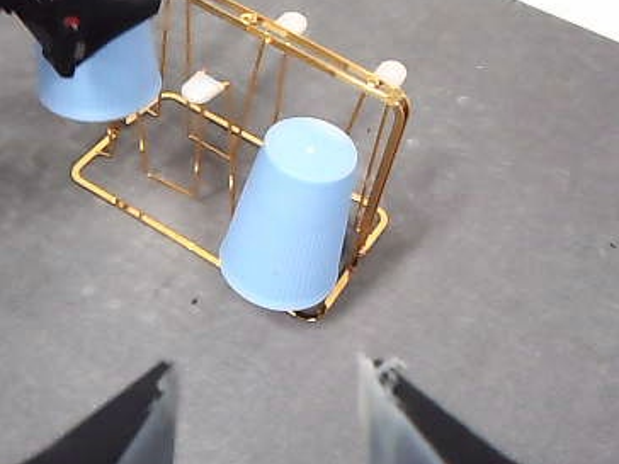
Operator: How wide is the blue cup at (283, 242), for grasping purposes?
Robot: 6.6 centimetres
Operator: What depth does the camera see the blue cup at (283, 242) at?
Robot: 45.3 centimetres
Operator: Longest visible extent of the blue cup at (283, 242)?
Robot: 12.6 centimetres
